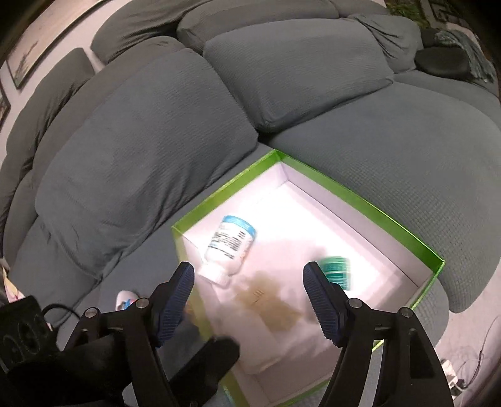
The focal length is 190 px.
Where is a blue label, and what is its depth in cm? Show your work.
Location: (230, 244)
Opposite edges: (211, 281), (243, 220)
Size in pixels = √((243 − 211)² + (281 − 220)²) = 69 px
Physical size ≈ 8.8 cm
Distance = focal length × physical size ÷ size in pixels = 190 × 8.8 ÷ 69 = 24.2 cm
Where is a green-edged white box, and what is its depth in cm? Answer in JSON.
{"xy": [350, 215], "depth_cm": 19.9}
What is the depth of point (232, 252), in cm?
23.1
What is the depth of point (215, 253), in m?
0.228
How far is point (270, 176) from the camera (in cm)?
29.7
